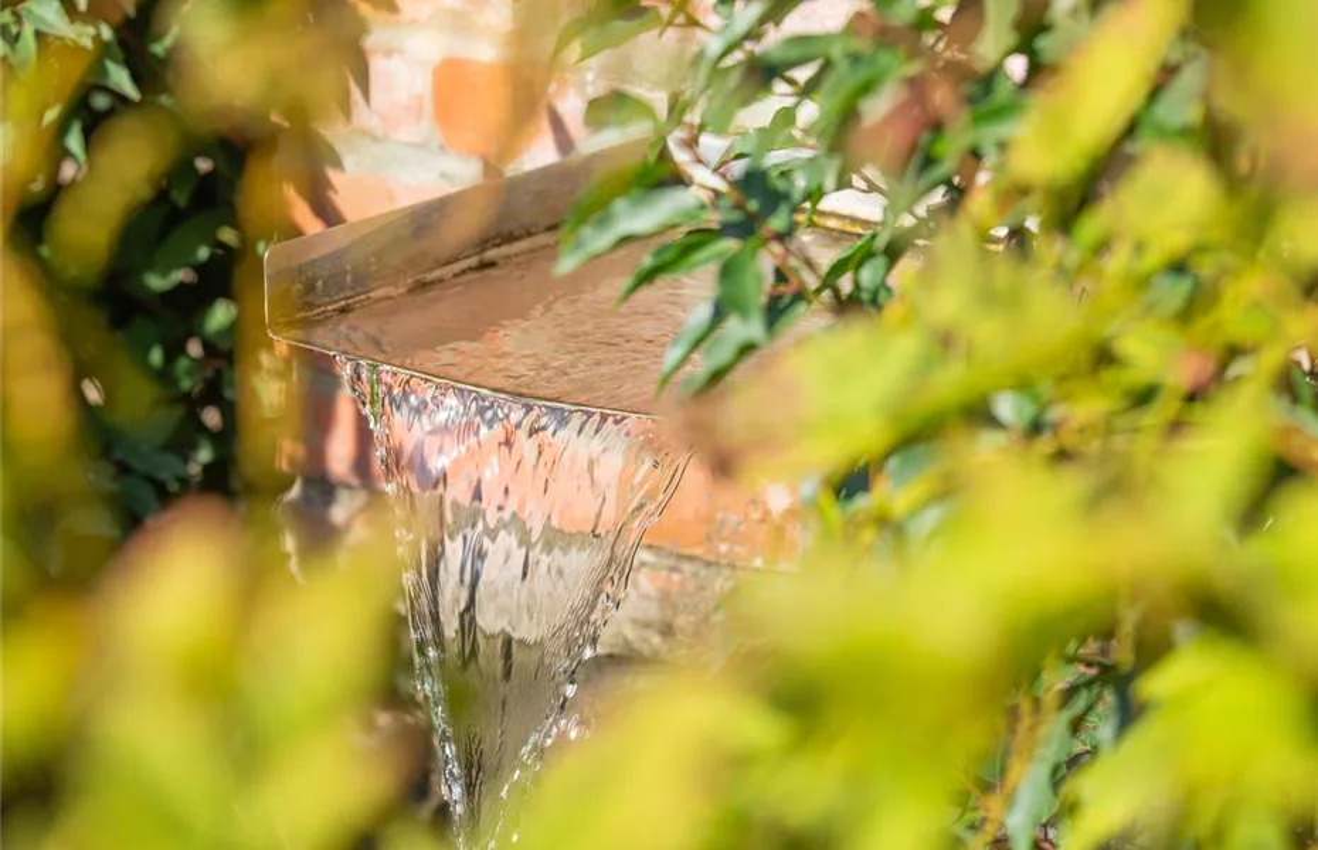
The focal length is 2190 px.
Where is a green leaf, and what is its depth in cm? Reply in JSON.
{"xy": [631, 223], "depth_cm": 102.0}
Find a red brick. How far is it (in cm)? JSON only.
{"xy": [360, 199], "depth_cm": 150.4}
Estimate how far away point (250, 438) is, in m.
1.633
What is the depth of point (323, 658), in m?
0.673
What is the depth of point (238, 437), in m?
1.642
